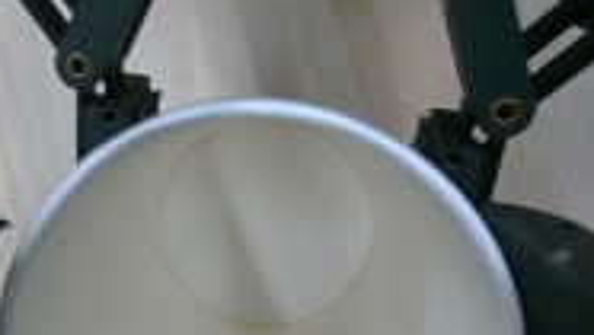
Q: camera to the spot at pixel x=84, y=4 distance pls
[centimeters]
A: Estimated at 12.6 centimeters.
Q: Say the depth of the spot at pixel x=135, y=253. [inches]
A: Somewhere near 5.9 inches.
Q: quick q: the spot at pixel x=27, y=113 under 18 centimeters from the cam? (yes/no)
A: No
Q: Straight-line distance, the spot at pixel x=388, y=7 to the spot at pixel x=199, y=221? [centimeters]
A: About 9.5 centimeters, straight-line.
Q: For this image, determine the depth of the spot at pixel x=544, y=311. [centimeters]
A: Close to 8.2 centimeters.
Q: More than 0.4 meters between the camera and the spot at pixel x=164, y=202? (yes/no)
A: No
